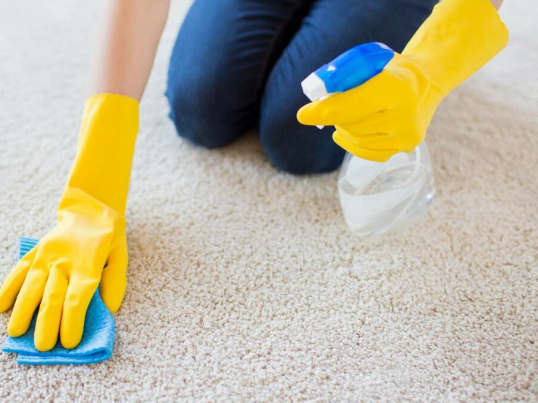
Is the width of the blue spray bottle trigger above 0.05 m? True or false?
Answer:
false
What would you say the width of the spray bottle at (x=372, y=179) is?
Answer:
Just about 0.104 m.
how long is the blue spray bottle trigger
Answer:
0.094 m, roughly.
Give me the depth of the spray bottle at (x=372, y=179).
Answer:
Maybe 0.905 m.
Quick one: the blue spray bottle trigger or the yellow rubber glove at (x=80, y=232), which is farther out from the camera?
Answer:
The yellow rubber glove lies farther out.
